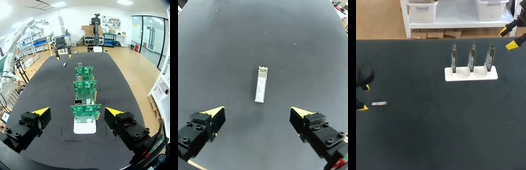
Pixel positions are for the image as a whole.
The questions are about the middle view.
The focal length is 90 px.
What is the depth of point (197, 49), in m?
0.168
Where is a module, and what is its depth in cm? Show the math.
Pixel: (261, 83)
Endpoints: (259, 102), (263, 66)
Size in pixels = √((263 - 259)² + (102 - 66)²) = 36 px
True size ≈ 5.7 cm
Depth = focal length · true size / size in pixels = 90 · 5.7 / 36 = 14.2 cm
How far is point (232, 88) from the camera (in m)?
0.147
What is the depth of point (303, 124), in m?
0.067
